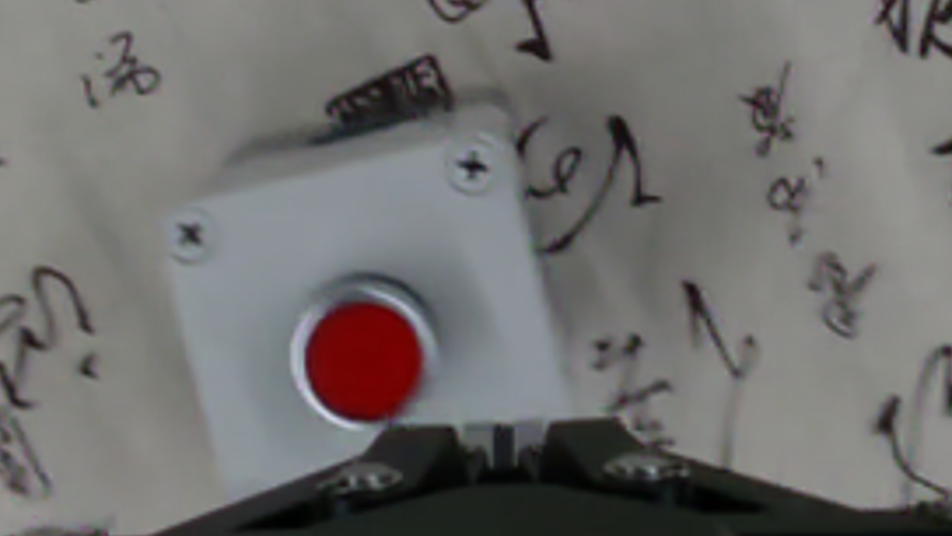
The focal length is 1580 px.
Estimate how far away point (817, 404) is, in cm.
40.5
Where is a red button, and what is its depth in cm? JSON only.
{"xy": [365, 345], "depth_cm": 31.0}
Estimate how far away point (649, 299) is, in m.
0.403
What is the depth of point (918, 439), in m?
0.406
